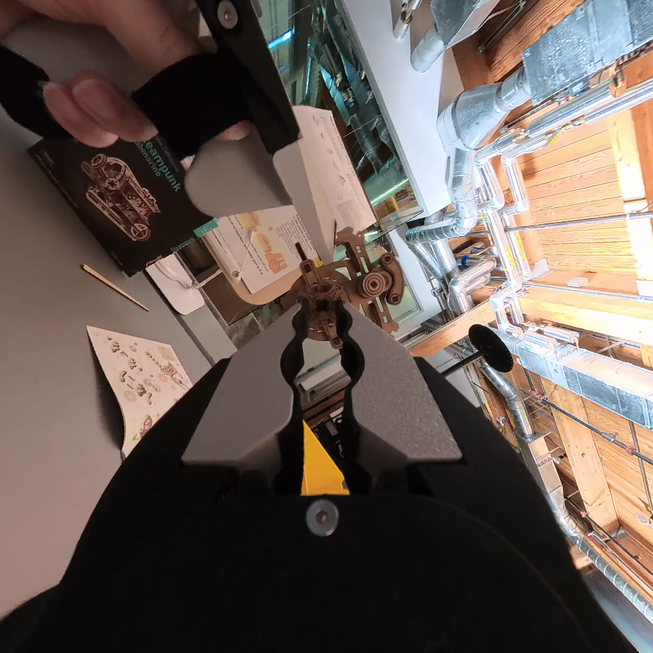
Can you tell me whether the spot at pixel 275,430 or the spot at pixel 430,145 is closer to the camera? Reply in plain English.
the spot at pixel 275,430
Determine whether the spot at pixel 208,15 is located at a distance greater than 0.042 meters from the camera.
yes
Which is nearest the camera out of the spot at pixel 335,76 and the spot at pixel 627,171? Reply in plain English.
The spot at pixel 627,171 is the nearer one.
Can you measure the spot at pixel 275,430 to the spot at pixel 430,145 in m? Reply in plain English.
That's roughly 3.3 meters.
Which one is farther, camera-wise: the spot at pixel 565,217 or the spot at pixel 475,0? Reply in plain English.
The spot at pixel 565,217 lies farther out.
